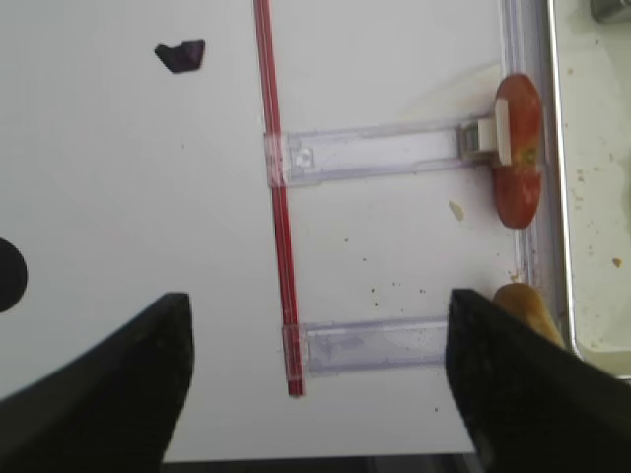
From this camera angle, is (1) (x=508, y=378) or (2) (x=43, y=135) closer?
(1) (x=508, y=378)

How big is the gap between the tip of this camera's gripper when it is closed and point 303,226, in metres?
0.224

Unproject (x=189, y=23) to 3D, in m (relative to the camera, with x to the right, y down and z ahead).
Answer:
(-0.089, -0.134, 0.341)

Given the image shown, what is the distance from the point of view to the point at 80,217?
0.357 meters

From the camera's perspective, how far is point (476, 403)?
10.2cm

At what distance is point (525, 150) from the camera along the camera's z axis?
0.909 ft

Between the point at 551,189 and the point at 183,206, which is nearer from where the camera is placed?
the point at 551,189

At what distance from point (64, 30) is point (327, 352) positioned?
298 millimetres

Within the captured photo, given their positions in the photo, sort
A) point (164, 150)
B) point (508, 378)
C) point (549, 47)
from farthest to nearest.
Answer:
point (164, 150) > point (549, 47) > point (508, 378)

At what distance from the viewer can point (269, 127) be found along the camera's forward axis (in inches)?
13.43

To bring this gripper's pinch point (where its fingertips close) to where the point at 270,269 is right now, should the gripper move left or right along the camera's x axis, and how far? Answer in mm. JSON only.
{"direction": "left", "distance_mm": 34}

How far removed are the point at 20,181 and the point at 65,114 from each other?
61 mm

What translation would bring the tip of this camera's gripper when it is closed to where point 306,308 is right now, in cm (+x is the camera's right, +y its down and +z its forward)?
(-0.9, 4.1, 22.6)

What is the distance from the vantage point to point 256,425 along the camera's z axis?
0.356m

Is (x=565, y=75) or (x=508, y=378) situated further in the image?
(x=565, y=75)

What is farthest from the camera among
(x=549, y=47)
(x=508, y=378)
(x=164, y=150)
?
(x=164, y=150)

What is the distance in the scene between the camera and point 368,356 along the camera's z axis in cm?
34.6

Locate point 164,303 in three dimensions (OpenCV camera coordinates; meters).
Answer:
(-0.034, 0.020, 0.109)

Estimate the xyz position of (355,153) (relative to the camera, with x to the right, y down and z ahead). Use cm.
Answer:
(2.7, -4.2, 33.8)

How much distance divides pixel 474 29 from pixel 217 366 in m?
0.297

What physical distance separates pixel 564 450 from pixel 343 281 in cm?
27.7

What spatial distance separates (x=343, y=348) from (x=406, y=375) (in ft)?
0.159

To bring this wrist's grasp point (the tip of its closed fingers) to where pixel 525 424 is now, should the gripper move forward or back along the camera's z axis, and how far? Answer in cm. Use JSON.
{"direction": "back", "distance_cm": 4.0}

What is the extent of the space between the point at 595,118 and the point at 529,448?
0.303 m

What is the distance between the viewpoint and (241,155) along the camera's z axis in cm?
34.4

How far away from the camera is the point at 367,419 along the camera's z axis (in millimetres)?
349

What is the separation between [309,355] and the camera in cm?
34.9
